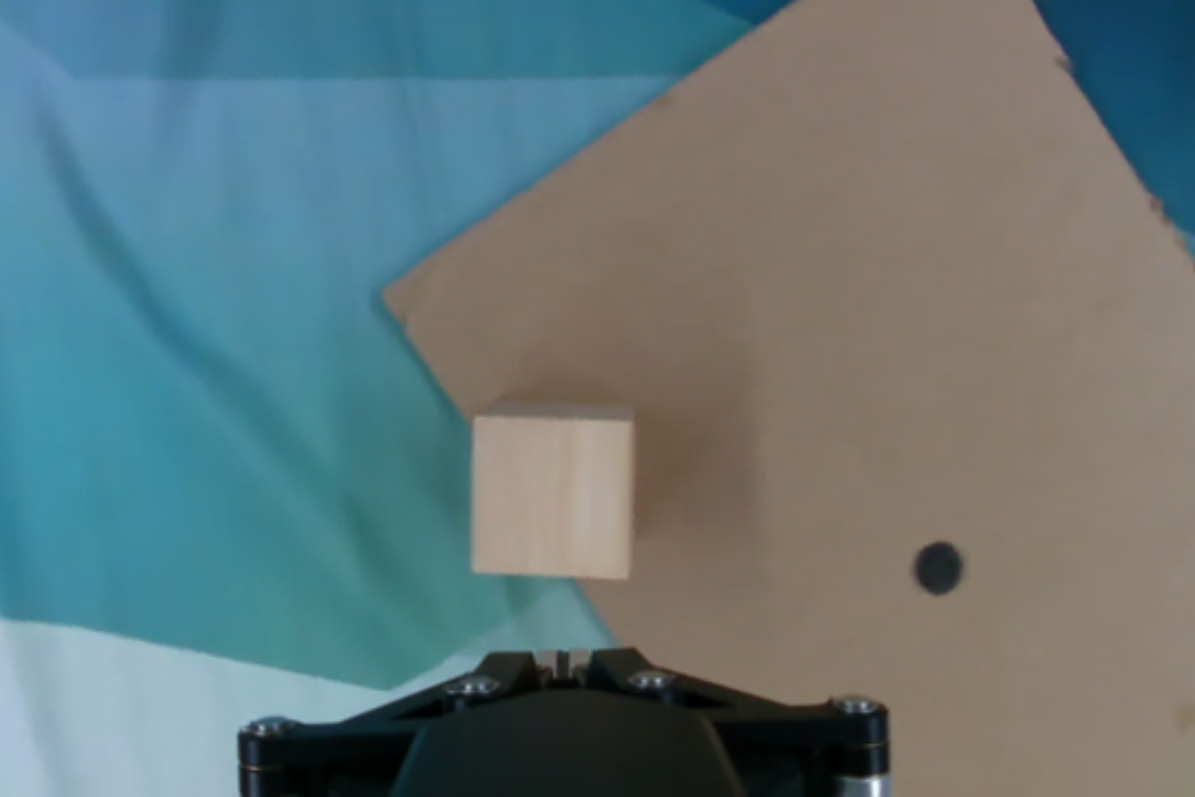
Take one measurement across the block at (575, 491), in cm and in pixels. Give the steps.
Real span ≈ 5.8 cm
Edge pixels: (474, 491), (631, 491)
Apparent span = 631 - 474 = 157 px
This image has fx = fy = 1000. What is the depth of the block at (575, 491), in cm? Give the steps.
Depth = focal length · real span / apparent span = 1000 · 5.8 / 157 = 36.9 cm
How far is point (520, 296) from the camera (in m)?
0.421
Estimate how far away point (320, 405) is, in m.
0.435
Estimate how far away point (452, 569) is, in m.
0.439
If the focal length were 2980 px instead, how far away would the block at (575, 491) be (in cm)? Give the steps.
Depth = focal length · real span / apparent span = 2980 · 5.8 / 157 = 110.1 cm
